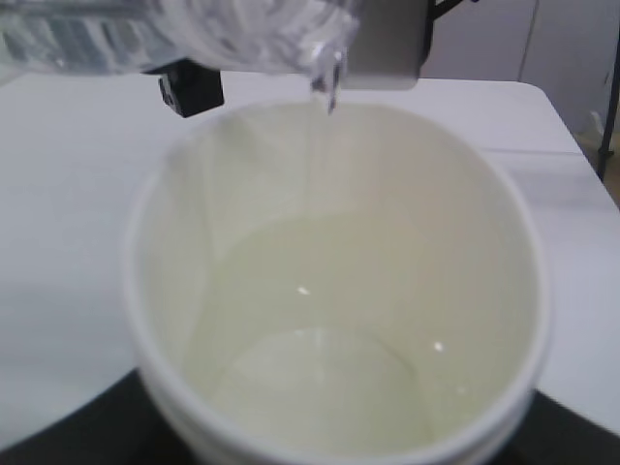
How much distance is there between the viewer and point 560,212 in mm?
319

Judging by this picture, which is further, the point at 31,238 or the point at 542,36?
the point at 542,36

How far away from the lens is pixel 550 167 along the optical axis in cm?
37.0

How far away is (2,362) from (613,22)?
5.273 feet

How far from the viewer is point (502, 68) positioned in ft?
4.71

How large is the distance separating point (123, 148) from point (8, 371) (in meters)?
0.23

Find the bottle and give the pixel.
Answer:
(194, 34)

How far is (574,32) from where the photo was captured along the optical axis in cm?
135.8

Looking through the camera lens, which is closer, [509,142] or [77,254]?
[77,254]

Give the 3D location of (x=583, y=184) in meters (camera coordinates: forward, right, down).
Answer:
(0.349, 0.199, -0.023)

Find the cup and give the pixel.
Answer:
(329, 291)

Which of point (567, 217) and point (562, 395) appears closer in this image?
point (562, 395)

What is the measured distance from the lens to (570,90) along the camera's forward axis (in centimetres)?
147.5

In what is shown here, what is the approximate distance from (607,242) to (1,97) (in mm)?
577

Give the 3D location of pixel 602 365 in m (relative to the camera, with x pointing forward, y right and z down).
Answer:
(0.218, 0.132, 0.068)

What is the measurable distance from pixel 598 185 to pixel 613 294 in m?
0.12

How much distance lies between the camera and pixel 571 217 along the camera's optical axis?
314 millimetres

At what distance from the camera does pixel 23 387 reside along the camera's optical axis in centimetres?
21.2

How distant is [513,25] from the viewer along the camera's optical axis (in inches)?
53.39
